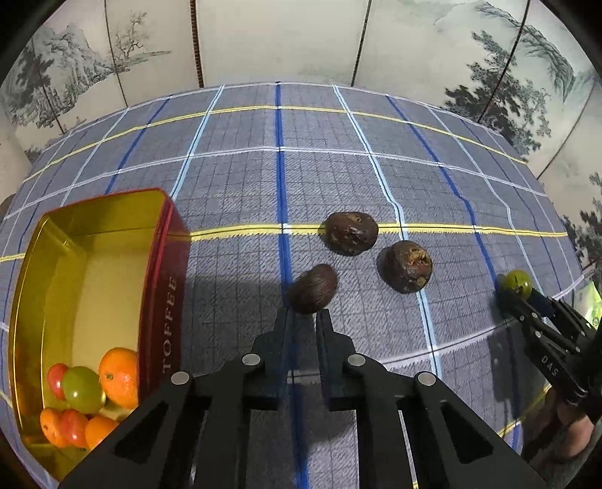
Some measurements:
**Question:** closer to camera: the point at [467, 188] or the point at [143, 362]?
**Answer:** point at [143, 362]

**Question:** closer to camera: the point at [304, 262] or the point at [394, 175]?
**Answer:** point at [304, 262]

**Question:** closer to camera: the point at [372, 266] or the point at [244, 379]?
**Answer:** point at [244, 379]

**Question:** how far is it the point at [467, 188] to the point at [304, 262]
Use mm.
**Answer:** 245

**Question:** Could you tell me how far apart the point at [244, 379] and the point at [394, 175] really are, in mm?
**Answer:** 240

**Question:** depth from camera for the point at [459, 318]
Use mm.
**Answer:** 155

